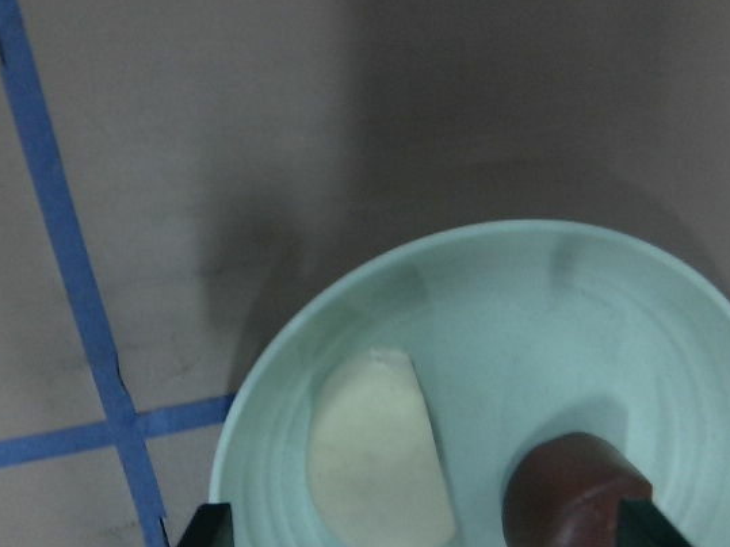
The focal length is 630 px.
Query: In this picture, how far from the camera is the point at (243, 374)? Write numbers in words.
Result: twenty-two centimetres
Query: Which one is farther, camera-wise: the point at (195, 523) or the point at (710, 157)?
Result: the point at (710, 157)
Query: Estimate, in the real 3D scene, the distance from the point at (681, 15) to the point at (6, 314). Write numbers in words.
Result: twenty-four centimetres
